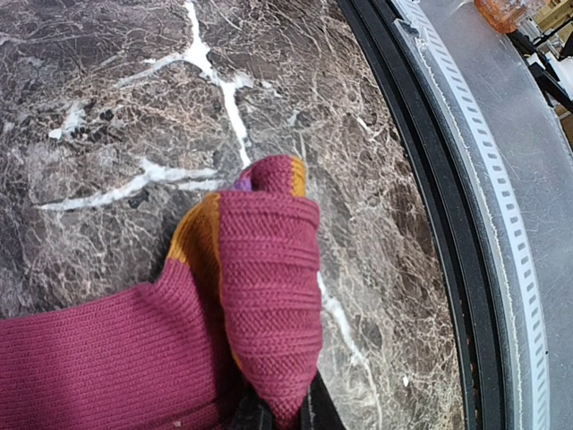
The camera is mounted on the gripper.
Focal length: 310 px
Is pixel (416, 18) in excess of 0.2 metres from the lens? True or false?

True

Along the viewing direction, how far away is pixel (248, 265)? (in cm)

Estimated at 7.1 centimetres.

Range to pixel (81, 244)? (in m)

It's roughly 0.091 metres from the lens.

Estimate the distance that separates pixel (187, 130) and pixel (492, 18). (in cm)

About 60.3 centimetres apart.

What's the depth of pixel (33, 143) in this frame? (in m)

Pixel (33, 143) sits about 0.092 metres away.

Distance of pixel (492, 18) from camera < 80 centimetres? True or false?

True

